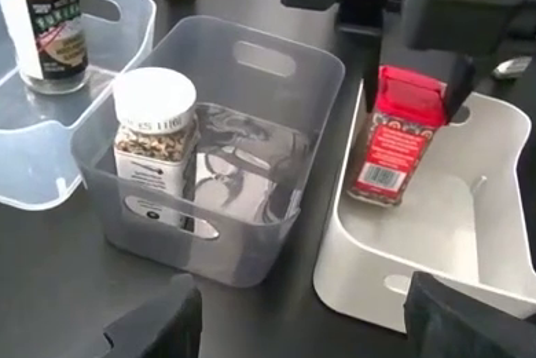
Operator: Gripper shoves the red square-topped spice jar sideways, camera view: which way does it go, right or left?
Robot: right
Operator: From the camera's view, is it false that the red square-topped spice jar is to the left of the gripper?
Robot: yes
